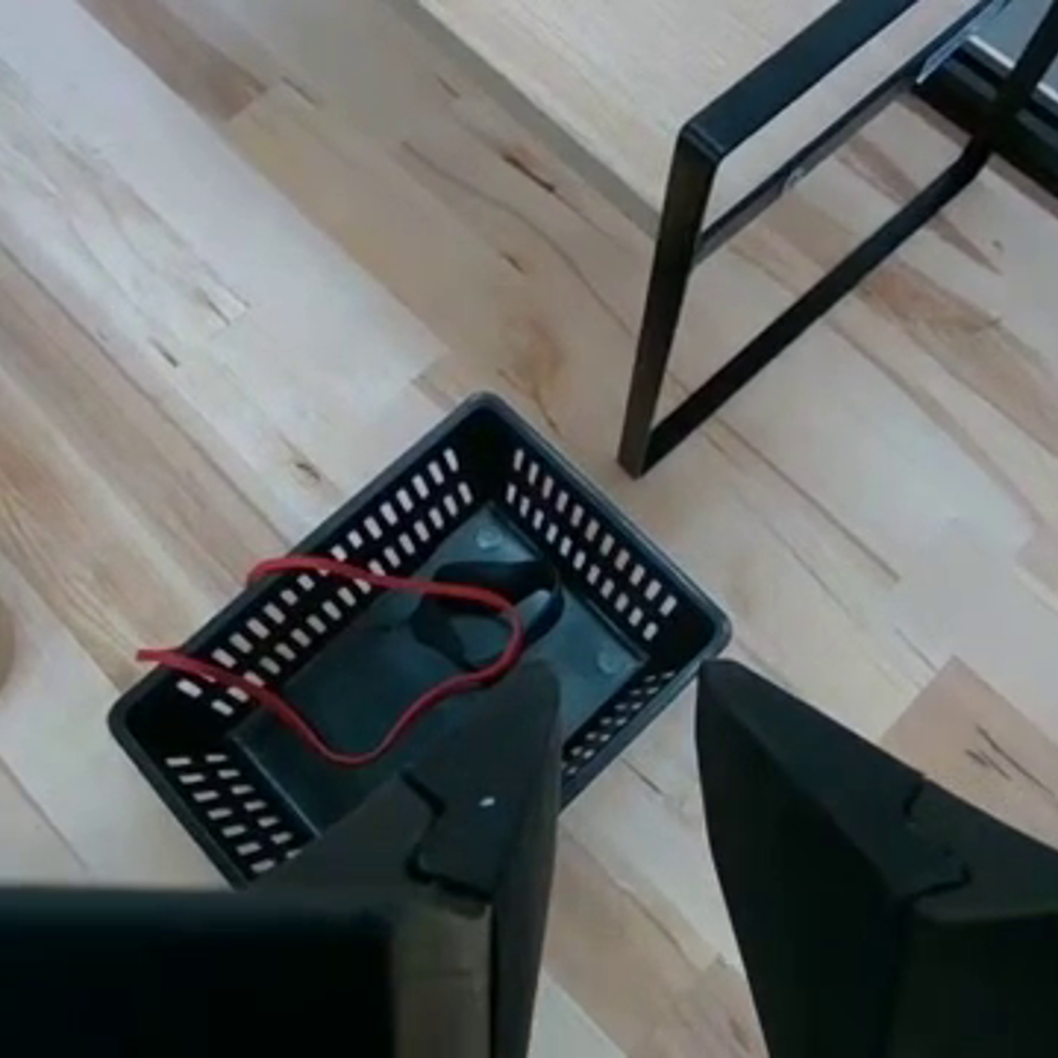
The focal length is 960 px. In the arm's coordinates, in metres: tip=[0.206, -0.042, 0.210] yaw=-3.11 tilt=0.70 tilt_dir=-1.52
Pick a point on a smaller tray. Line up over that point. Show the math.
Smaller tray: at (483, 498)
Spot straight below the gripper: (585, 811)
Error right in the picture ≈ -0.036 m
Error up in the picture ≈ 0.108 m
Picture right, in the arm's axes = (cos(yaw), sin(yaw)) = (cos(-3.11), sin(-3.11)) = (-1.000, -0.032)
Picture up, in the arm's axes = (-sin(yaw), cos(yaw)) = (0.032, -1.000)
Move = error right × picture right + error up × picture up = -0.036 × (-1.000, -0.032) + 0.108 × (0.032, -1.000) = (0.039, -0.107) m
New position = tip + move = (0.206, -0.042) + (0.039, -0.107) = (0.245, -0.149) m
Distance to move = √(0.039² + (-0.107)²) = 0.114 m
Already lined up (within 0.02 m)? 0.114 ≥ 0.02, so no
